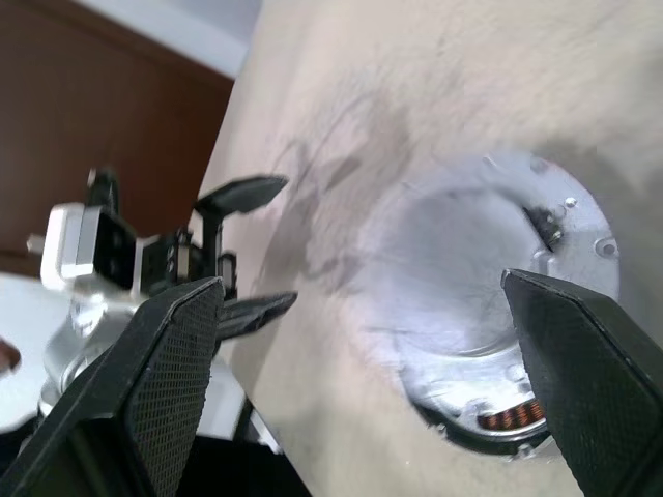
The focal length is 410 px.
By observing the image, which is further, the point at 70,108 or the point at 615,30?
the point at 70,108

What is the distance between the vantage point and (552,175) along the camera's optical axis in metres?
0.148

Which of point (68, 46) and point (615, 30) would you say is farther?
point (68, 46)

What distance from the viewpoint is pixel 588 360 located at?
7.0 centimetres

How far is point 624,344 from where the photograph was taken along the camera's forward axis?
0.212 feet

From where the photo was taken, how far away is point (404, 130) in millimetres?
277

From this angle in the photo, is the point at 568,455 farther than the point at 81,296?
No

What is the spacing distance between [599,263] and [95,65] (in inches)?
42.16

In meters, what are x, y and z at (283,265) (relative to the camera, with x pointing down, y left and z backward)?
(0.016, 0.041, -0.375)

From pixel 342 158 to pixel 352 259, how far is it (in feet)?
0.309

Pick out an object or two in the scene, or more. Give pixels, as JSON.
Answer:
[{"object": "lid", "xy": [465, 280]}]

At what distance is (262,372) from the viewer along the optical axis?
358 mm

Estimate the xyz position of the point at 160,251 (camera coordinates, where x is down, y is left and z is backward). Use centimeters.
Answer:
(0.2, 10.8, -26.1)

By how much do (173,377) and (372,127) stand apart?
10.75 inches

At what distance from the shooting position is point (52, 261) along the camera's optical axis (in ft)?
0.726

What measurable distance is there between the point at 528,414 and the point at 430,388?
41 millimetres

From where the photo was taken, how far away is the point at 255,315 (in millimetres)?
229

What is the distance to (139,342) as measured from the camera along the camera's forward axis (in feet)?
0.217
